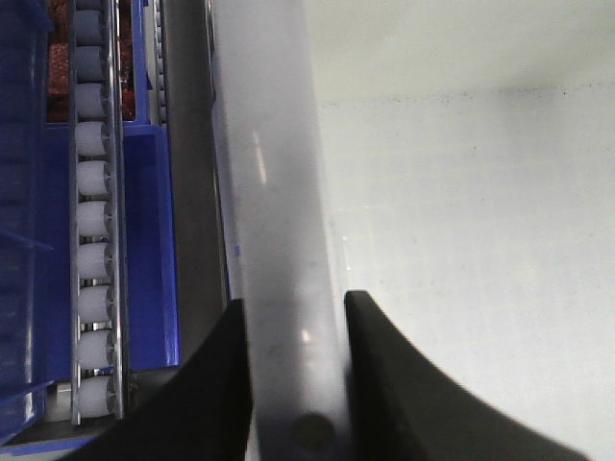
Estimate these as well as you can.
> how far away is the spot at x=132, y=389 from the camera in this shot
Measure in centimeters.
37.7 cm.
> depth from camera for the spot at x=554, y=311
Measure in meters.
0.313 m.
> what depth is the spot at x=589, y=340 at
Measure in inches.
12.6 in.
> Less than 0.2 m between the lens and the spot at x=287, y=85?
Yes.
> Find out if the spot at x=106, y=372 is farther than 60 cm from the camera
No.
